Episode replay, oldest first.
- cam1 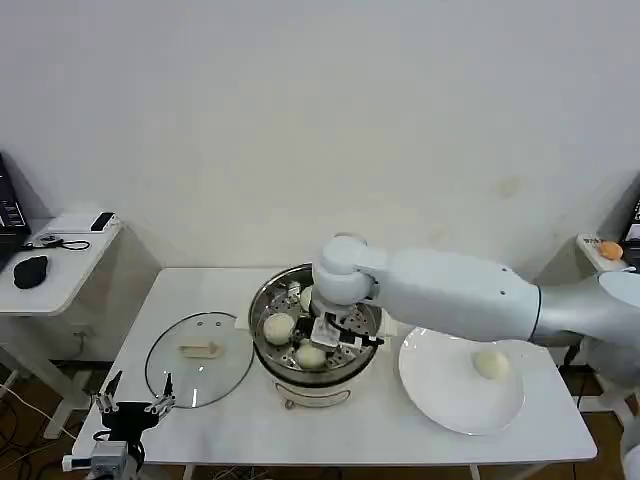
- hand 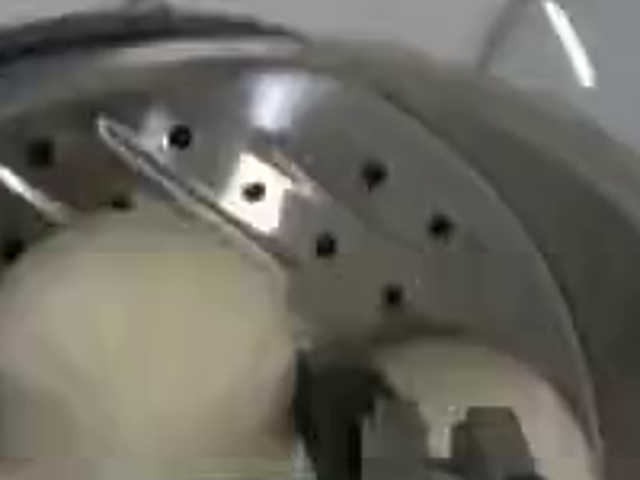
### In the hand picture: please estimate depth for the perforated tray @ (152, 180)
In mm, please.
Estimated at 254 millimeters.

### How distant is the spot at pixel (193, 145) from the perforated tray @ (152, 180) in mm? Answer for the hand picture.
Best guess: 13 millimeters.

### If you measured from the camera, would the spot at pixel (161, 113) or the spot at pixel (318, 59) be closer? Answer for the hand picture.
The spot at pixel (318, 59) is nearer.

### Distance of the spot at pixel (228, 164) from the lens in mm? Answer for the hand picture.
Its depth is about 261 millimeters.

